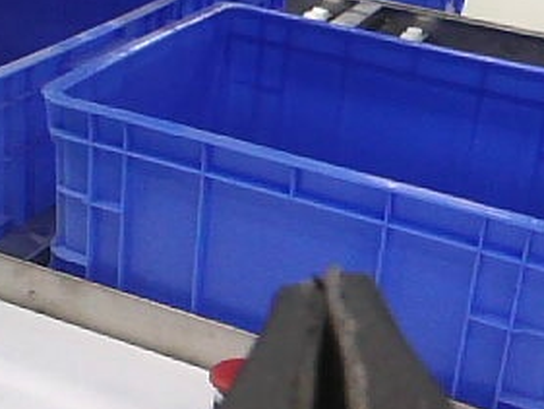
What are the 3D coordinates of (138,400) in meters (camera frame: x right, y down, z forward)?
(-0.088, 0.128, 0.656)

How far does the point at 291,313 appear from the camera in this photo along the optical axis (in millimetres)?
107

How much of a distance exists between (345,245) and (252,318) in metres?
0.10

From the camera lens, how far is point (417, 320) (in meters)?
0.63

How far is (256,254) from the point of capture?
26.28 inches

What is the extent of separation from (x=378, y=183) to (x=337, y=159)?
30.5cm

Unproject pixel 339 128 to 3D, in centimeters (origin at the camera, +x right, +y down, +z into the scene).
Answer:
(6.4, -7.1, 89.0)

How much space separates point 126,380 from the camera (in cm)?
67.8

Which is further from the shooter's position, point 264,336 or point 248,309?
point 248,309

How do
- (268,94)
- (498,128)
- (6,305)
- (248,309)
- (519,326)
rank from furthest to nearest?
(268,94) → (498,128) → (6,305) → (248,309) → (519,326)

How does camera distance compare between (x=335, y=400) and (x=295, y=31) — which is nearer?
(x=335, y=400)

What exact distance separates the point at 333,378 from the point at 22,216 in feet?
2.41

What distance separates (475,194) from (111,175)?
0.34 metres

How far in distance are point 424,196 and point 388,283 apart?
2.87 inches

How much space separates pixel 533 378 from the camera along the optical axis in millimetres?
612

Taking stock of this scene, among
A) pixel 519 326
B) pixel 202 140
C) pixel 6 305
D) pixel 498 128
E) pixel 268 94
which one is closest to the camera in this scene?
pixel 519 326

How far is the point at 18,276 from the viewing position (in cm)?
75.5

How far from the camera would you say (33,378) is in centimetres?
66.6

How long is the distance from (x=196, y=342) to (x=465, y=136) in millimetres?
310

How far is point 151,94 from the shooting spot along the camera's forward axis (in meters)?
0.81

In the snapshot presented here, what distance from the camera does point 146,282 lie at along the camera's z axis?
0.72m

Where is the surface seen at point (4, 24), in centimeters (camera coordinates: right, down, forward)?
(-29.1, -19.7, 103.8)

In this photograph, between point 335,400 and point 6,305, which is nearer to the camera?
point 335,400
